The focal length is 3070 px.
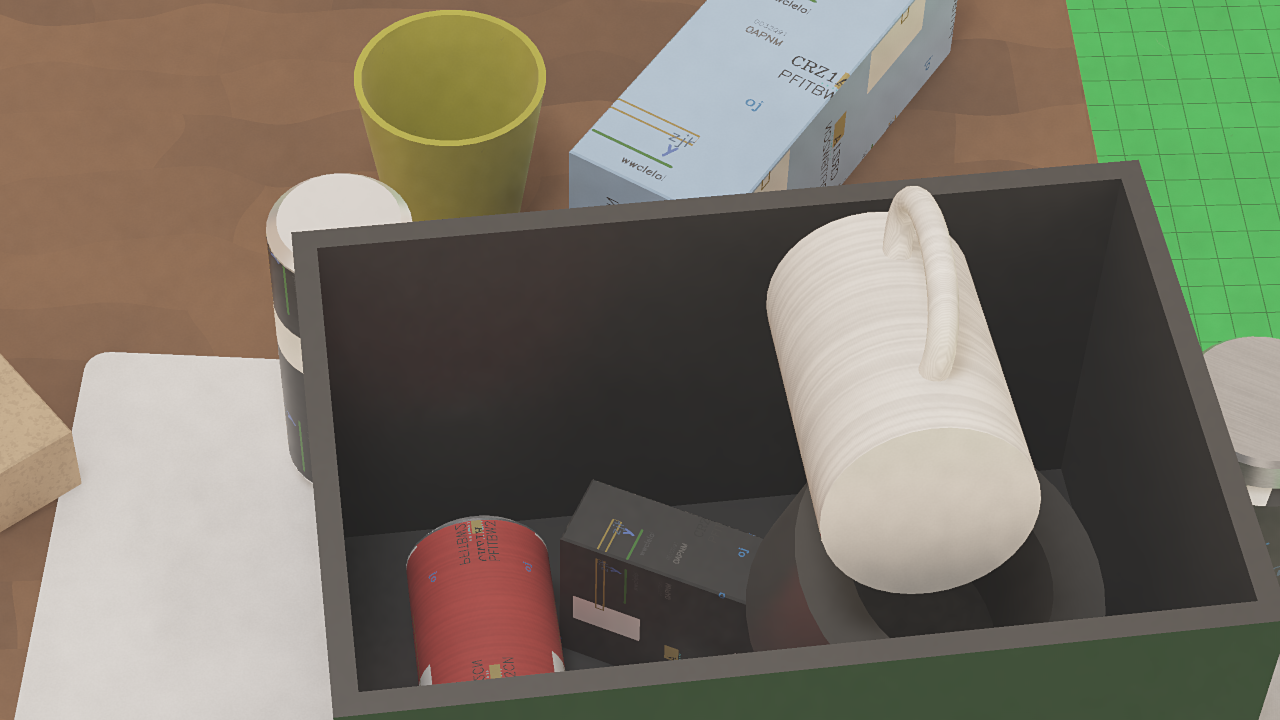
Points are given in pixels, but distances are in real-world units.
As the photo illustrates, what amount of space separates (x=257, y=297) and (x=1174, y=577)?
0.411 meters

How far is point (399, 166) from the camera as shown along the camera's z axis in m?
1.232

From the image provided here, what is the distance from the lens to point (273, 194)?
1302 millimetres

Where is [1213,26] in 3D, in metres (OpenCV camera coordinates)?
(0.464, -0.270, 2.487)

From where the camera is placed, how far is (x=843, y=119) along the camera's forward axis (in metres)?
1.276

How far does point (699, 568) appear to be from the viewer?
1092 mm

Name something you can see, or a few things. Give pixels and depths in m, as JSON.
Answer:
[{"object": "mug", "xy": [900, 402], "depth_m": 0.973}]

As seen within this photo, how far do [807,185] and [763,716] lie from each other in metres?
0.360

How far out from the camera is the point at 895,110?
1333 millimetres

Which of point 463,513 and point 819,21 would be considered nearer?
point 463,513

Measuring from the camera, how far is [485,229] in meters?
1.061

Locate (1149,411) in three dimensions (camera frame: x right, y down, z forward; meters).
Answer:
(0.178, 0.018, 1.074)

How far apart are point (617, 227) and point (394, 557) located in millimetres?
185

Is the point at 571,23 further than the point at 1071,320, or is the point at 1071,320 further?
the point at 571,23

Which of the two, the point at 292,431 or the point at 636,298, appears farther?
the point at 292,431

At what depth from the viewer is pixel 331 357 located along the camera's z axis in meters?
1.100

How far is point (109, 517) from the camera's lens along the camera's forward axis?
3.904ft

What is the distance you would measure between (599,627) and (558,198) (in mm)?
241
